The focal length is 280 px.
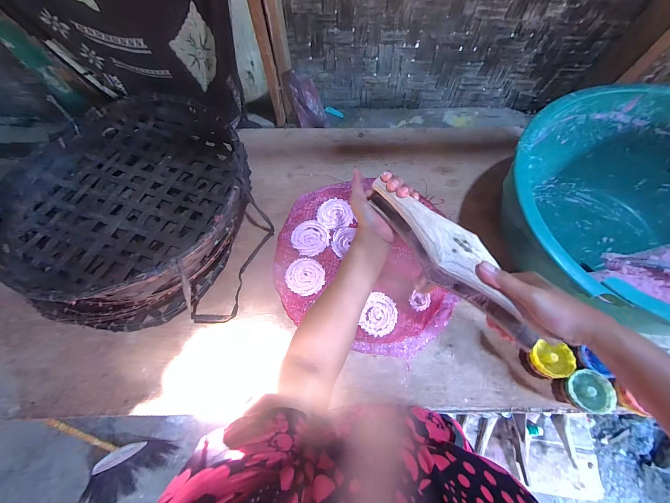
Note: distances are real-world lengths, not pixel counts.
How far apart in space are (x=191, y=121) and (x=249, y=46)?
8.71 inches

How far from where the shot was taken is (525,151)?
45.0cm

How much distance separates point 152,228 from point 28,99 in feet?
2.26

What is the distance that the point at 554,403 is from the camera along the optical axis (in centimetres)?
46.9

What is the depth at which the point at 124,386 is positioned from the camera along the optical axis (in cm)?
49.5

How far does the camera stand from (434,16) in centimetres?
65.1

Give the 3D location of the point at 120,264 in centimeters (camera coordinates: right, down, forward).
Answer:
(-39.9, 2.4, 52.8)

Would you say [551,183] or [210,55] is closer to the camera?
[210,55]

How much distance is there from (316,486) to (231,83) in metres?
0.71

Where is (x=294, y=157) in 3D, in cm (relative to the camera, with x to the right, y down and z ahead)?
(-10.1, -23.2, 69.9)

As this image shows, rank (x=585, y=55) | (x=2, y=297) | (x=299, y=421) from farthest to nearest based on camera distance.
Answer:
1. (x=585, y=55)
2. (x=2, y=297)
3. (x=299, y=421)

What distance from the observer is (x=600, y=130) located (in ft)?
1.86

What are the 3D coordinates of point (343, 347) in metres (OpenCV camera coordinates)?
(0.011, 0.136, 0.401)

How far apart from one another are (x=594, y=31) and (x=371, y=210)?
750mm

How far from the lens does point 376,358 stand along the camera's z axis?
506 millimetres

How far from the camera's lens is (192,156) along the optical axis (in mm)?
635

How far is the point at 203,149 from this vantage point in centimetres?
64.4

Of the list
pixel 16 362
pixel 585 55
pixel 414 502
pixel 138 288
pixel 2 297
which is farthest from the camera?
pixel 585 55

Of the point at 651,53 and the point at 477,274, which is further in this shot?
the point at 651,53

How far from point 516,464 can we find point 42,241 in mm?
1385

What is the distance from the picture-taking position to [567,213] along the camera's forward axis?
608mm

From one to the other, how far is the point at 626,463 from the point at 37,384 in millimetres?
1883

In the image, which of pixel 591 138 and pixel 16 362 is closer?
pixel 16 362
